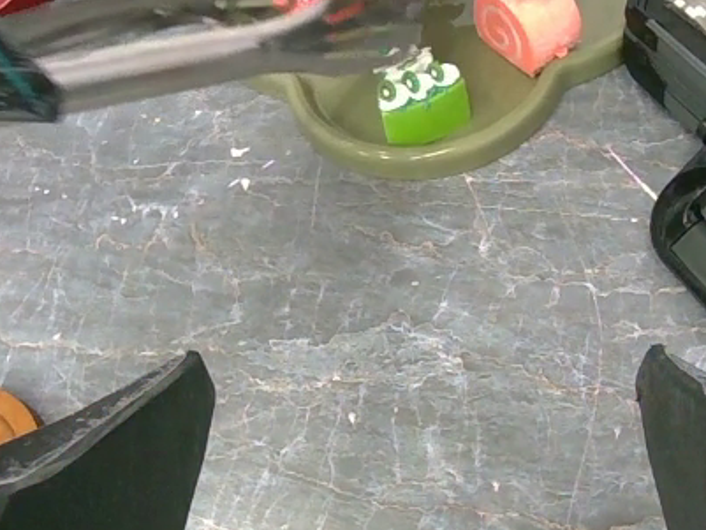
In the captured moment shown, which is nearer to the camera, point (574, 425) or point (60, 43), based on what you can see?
point (60, 43)

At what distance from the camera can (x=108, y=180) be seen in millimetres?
465

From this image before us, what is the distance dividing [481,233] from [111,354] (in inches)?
7.78

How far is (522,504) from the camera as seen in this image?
1.021 feet

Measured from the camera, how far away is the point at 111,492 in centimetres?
10.6

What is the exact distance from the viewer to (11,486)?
0.282ft

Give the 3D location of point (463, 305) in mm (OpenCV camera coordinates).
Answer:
(55, 20, 367)

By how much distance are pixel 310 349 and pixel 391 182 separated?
10.5 centimetres

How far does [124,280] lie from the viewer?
16.63 inches

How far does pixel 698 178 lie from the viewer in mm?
340

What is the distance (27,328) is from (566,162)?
0.980ft

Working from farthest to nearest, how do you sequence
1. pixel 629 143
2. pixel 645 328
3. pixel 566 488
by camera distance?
pixel 629 143, pixel 645 328, pixel 566 488

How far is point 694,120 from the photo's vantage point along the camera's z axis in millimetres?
370

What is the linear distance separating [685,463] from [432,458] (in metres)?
0.221

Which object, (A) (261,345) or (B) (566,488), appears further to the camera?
(A) (261,345)

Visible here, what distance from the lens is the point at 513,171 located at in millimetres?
402

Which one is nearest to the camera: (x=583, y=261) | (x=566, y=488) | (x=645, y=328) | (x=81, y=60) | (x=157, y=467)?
(x=157, y=467)

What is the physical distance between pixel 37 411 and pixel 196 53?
0.204 m

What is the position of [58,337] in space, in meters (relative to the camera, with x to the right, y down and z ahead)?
(-0.151, 0.038, 0.412)

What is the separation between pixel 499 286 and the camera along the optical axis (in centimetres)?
36.8

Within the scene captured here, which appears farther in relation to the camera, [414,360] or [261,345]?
[261,345]

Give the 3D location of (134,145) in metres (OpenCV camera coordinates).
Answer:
(-0.129, -0.072, 0.475)
